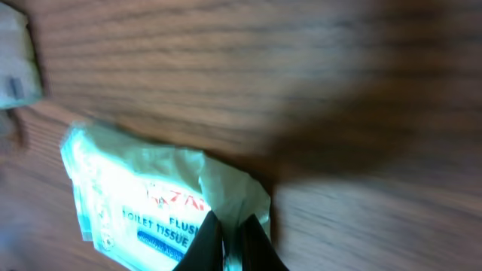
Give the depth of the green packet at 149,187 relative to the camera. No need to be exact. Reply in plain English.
Roughly 11 cm.
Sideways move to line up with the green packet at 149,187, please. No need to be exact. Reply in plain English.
4 cm left, approximately.
